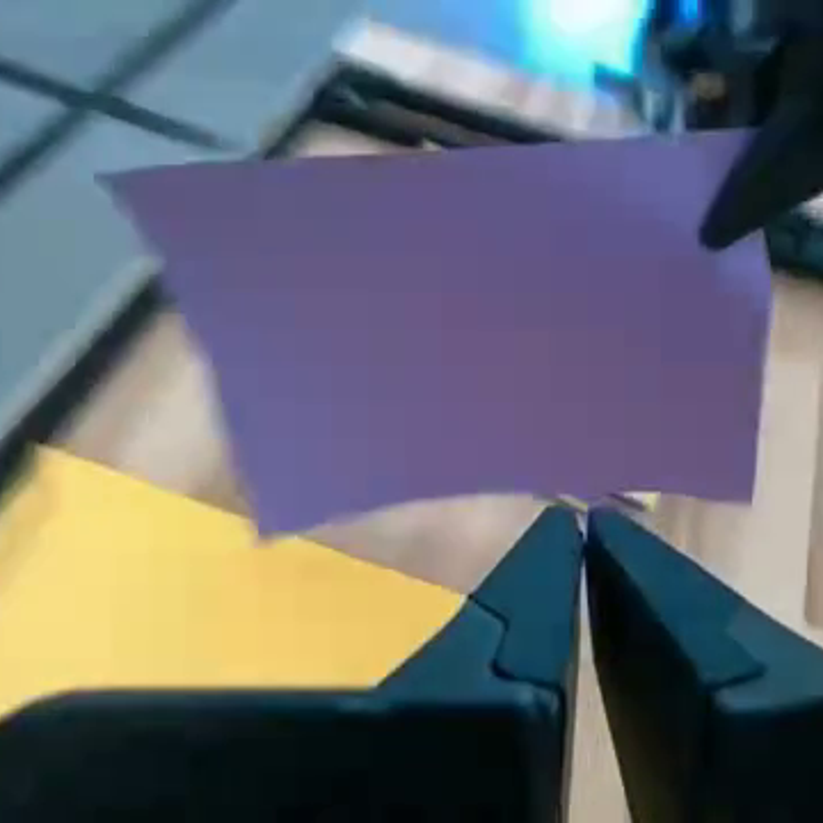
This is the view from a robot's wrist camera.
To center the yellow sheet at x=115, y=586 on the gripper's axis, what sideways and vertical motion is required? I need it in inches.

10 inches left and 7 inches down should do it.

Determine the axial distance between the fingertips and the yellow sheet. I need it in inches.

About 11 inches along the axis.

